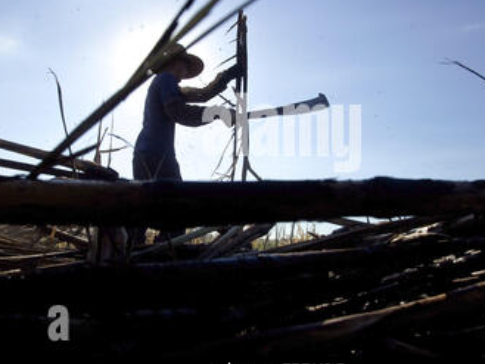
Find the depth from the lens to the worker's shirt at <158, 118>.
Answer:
Looks like 355 cm.
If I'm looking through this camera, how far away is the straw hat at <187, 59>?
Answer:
It's roughly 406 cm from the lens.
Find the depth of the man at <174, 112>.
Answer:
About 345 cm.
